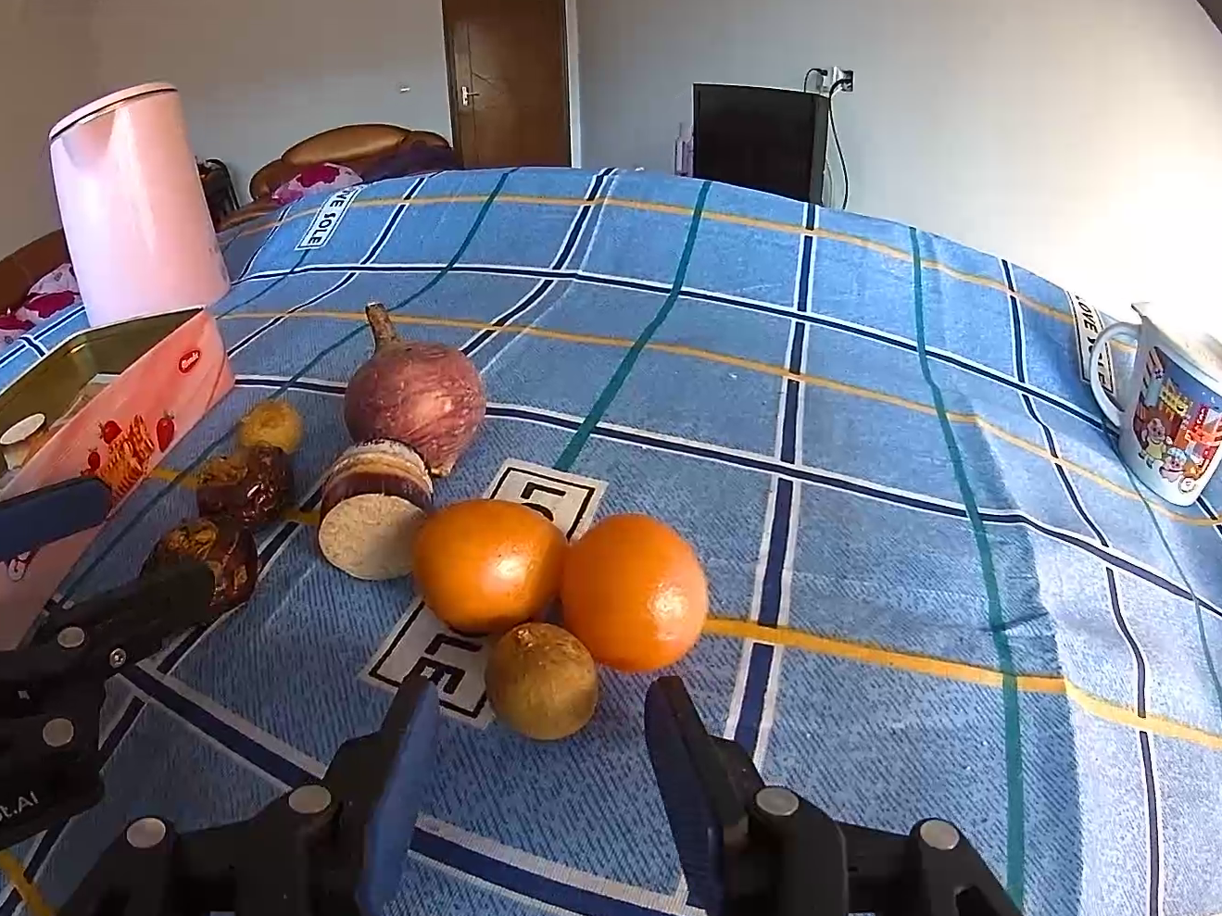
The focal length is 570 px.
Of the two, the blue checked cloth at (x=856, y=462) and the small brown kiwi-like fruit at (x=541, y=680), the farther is the blue checked cloth.
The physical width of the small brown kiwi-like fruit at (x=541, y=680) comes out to 25 millimeters.
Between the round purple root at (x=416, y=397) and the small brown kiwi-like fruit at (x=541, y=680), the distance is 105 millimeters.
